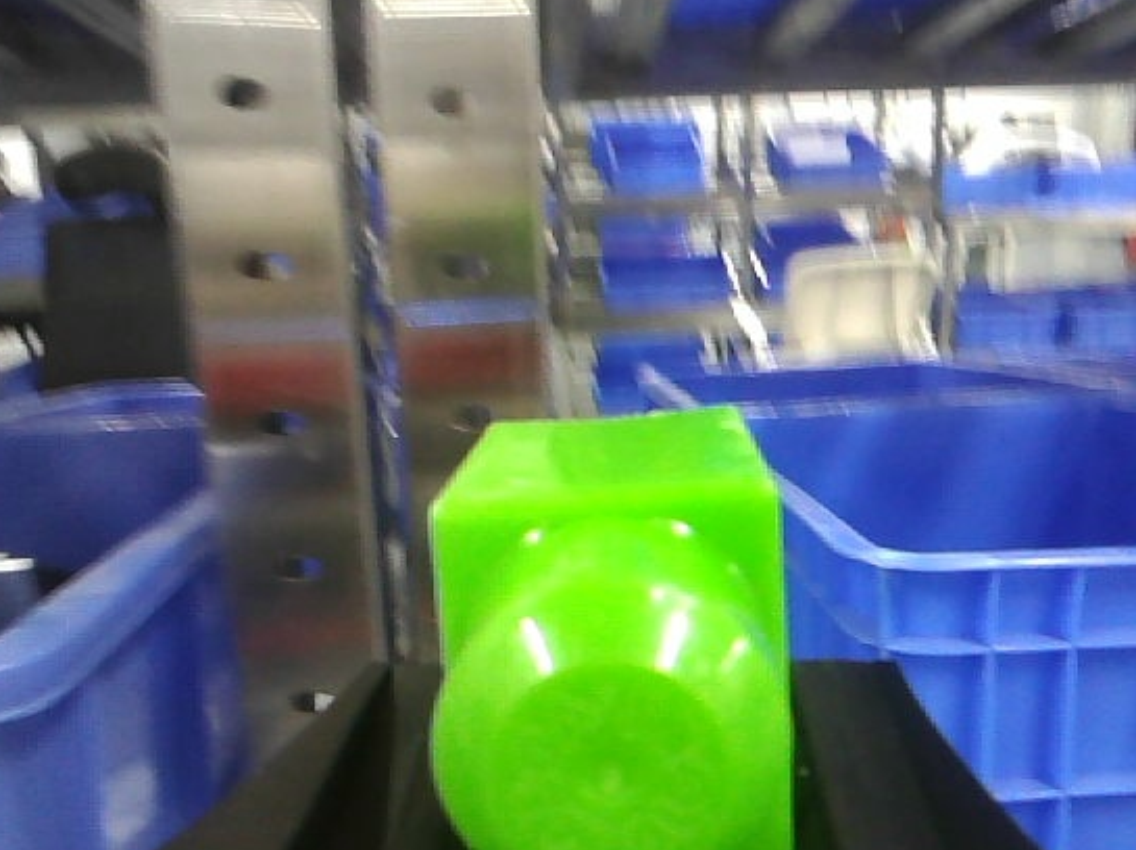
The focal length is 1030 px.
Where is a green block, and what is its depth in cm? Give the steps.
Position in the image: (607, 651)
Edges: (437, 701), (789, 695)
Size in pixels = √((789 − 437)² + (701 − 695)²) = 352 px
True size ≈ 3.0 cm
Depth = focal length × true size / size in pixels = 1030 × 3.0 / 352 = 8.8 cm
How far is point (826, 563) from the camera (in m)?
0.360
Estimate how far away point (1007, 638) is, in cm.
32.3
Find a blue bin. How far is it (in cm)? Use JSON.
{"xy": [1036, 588], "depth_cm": 32.0}
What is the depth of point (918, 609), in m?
0.321
